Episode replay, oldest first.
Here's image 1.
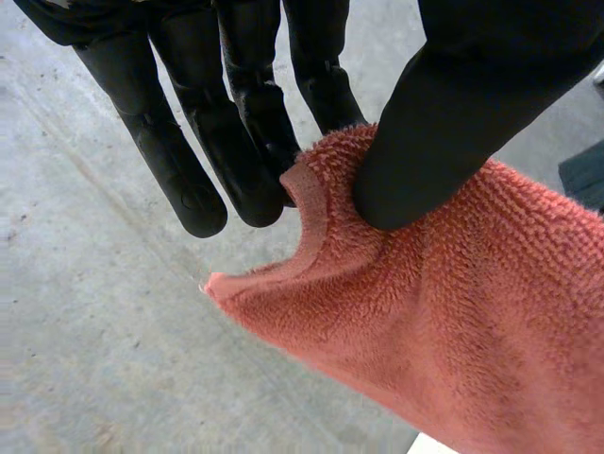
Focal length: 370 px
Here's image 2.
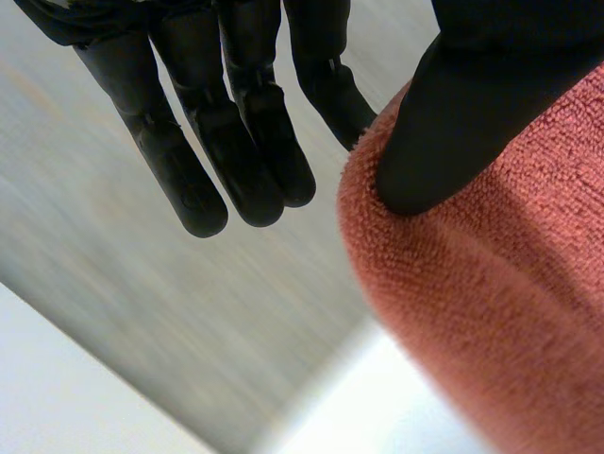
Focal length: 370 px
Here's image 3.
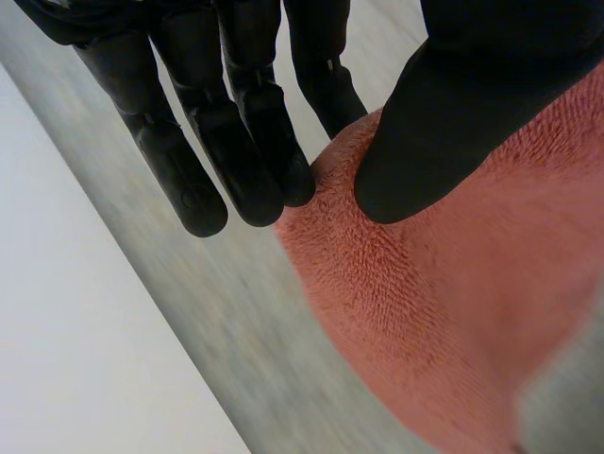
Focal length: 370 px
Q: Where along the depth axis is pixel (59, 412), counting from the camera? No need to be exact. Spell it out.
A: four hundred fifty-four millimetres
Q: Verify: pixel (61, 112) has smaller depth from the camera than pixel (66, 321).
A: nope
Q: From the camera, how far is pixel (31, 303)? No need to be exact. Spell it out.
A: five hundred three millimetres
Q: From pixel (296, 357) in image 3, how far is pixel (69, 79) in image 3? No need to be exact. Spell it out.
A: six hundred twenty-five millimetres
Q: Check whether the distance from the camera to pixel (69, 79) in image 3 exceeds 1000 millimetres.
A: nope
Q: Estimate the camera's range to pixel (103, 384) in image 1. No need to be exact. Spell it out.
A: five hundred ninety-four millimetres
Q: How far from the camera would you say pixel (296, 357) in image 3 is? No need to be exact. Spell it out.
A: five hundred four millimetres
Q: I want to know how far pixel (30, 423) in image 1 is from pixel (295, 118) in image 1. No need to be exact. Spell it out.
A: seven hundred seventy-eight millimetres
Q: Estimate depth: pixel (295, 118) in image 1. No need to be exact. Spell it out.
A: nine hundred eighteen millimetres
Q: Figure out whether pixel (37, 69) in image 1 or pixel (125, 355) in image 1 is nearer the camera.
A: pixel (125, 355) in image 1
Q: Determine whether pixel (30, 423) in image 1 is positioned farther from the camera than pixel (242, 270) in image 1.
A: nope
